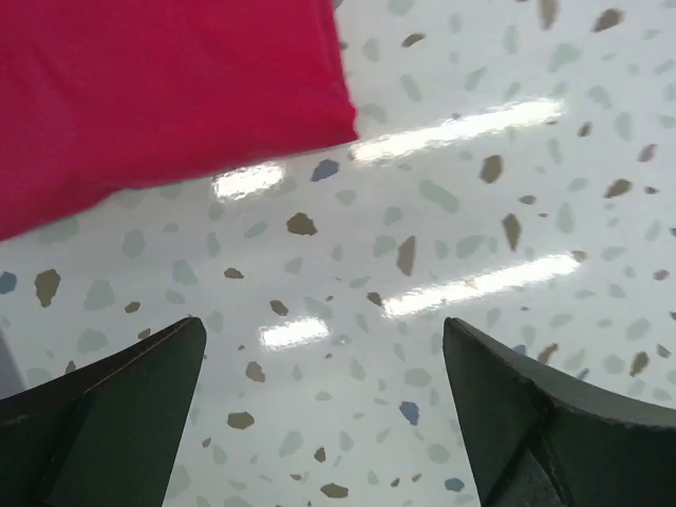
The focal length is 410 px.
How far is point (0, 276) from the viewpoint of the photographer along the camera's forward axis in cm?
26.4

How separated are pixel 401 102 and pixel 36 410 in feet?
0.80

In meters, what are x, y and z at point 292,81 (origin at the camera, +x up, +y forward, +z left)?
(0.106, 0.249, 0.032)

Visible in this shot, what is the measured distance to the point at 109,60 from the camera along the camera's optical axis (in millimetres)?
241

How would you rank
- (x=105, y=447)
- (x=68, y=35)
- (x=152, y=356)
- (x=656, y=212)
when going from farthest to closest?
(x=656, y=212), (x=68, y=35), (x=152, y=356), (x=105, y=447)

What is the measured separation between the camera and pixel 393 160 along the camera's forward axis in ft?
0.87

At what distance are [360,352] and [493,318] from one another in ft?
0.32

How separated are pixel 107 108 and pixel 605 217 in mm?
332

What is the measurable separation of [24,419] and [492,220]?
0.27 metres

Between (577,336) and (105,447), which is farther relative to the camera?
(577,336)

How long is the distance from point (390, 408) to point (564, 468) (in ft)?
0.80

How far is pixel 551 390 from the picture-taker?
82mm

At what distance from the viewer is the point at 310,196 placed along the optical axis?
26.7 centimetres

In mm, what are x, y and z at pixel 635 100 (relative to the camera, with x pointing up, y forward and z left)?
(103, 269, -192)

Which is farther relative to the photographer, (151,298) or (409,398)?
(409,398)

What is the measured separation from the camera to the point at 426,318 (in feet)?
0.95

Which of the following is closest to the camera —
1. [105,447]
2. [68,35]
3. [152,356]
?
[105,447]

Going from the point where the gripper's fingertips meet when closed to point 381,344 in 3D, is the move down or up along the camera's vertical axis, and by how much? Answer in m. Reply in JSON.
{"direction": "down", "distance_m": 0.037}

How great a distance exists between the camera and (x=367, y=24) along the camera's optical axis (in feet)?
0.82

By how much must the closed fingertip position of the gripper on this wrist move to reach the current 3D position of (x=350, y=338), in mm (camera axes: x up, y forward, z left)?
(-32, 139, -12)

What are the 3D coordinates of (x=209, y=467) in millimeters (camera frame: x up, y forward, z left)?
(-154, 300, 99)

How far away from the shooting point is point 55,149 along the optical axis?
9.71 inches

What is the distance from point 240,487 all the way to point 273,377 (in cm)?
9.2

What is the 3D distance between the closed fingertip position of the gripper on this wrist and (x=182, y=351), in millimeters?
48

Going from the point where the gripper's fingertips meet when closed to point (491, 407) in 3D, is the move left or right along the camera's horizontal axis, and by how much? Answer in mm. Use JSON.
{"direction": "right", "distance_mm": 44}

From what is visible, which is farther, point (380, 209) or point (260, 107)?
point (380, 209)

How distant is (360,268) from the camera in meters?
0.28
